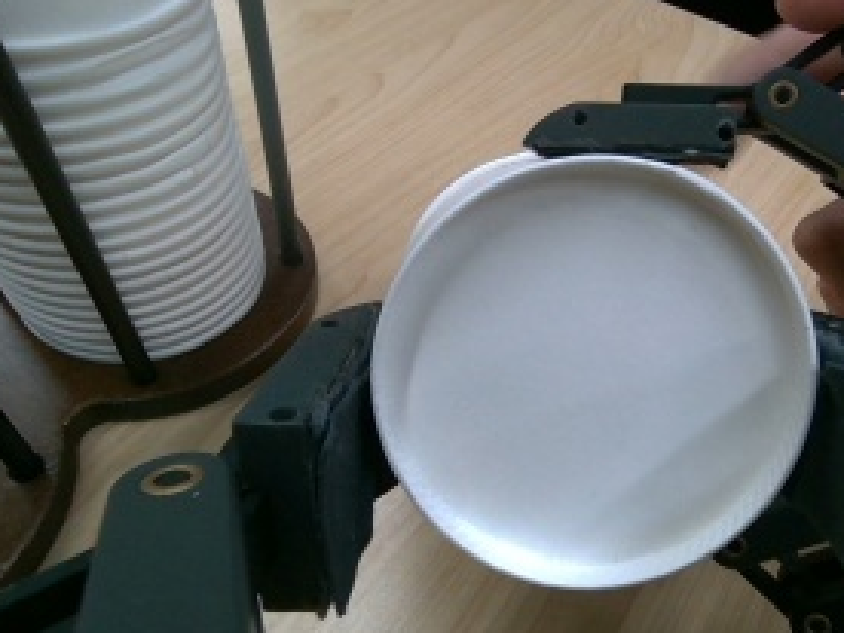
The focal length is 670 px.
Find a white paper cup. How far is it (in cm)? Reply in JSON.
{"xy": [594, 365], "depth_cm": 8.8}
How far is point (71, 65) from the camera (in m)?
0.13
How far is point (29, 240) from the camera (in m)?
0.16
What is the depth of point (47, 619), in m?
0.07
